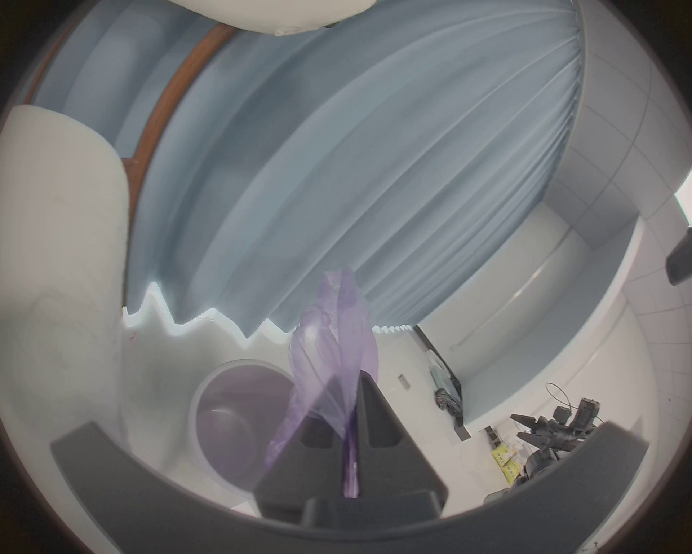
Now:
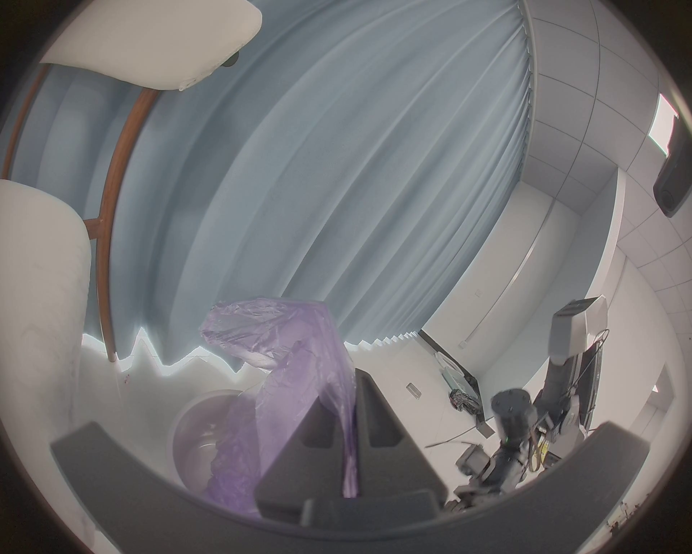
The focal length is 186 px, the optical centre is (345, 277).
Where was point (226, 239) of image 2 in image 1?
[267, 205]
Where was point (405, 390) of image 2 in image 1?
[397, 381]
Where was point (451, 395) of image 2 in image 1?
[436, 393]
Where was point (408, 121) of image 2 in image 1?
[459, 123]
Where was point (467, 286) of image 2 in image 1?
[469, 291]
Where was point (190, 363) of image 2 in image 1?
[201, 324]
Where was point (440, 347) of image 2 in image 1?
[432, 345]
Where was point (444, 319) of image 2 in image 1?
[441, 319]
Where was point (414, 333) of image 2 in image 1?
[410, 327]
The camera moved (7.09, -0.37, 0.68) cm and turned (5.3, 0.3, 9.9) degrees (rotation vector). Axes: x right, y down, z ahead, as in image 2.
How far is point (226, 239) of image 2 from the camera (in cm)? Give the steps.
Same point in image 1: (267, 205)
Lens distortion: too large to triangulate
Depth by eye ≈ 34.2 cm
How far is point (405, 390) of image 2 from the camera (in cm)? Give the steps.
Same point in image 1: (397, 381)
Lens distortion: too large to triangulate
Depth by eye ≈ 103.7 cm
